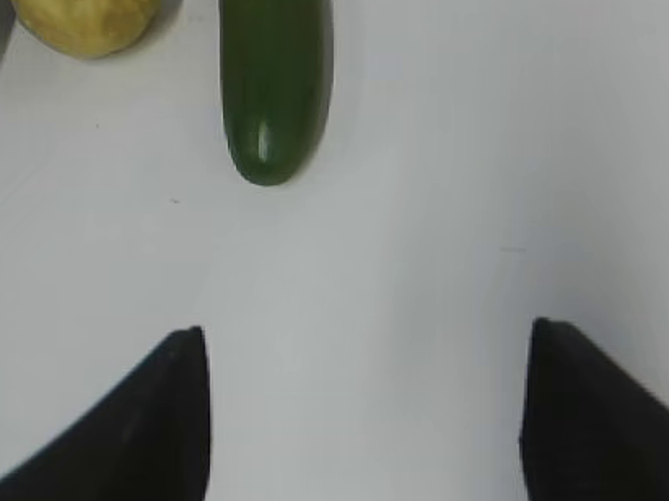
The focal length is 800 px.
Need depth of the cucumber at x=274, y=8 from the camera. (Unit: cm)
34.7
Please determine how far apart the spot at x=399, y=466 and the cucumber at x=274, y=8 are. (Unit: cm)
19.9
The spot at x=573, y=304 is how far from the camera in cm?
32.8
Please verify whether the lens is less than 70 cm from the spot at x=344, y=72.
Yes.
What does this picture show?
It shows a white surface with a long green object and part of a yellow one at the top, seen from above two dark gripper fingers.
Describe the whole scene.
A dark green, cucumber-like object lies on a plain white surface, running off the top of the photo. To its left, a rounded yellow object is partly cut off at the top edge. Two dark gripper fingers reach in from the bottom corners, with nothing between them.
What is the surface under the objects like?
Plain and white
